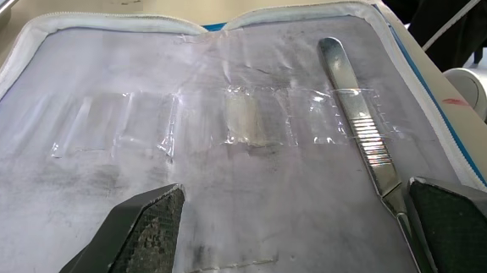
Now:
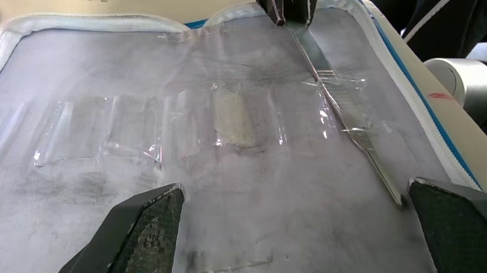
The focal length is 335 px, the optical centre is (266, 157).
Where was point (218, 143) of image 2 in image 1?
[230, 141]
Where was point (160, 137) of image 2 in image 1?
[173, 132]
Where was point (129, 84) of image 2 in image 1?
[146, 82]
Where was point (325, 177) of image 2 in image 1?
[335, 181]
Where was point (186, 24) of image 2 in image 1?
[204, 27]
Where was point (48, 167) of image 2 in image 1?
[65, 158]
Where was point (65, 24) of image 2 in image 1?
[89, 23]
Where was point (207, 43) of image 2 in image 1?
[225, 46]
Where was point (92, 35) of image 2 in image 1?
[114, 34]
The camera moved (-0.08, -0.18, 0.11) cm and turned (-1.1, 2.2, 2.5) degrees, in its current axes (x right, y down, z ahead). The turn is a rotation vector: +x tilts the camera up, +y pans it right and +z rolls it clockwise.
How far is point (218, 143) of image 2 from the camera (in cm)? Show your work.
Match in image 1: (230, 141)
Lens distortion: small
Corrected for the turn = (230, 141) rotated by (1.1, -2.2, -2.5) degrees = (216, 136)
Shift in y = 136 − 143 = -7 px, too small to triangulate
Estimated depth ≈ 11.4 cm
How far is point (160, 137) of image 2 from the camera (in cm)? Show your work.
Match in image 1: (173, 132)
Lens distortion: small
Corrected for the turn = (173, 132) rotated by (1.1, -2.2, -2.5) degrees = (158, 130)
Shift in y = 130 − 137 = -7 px, too small to triangulate
Estimated depth ≈ 11.5 cm
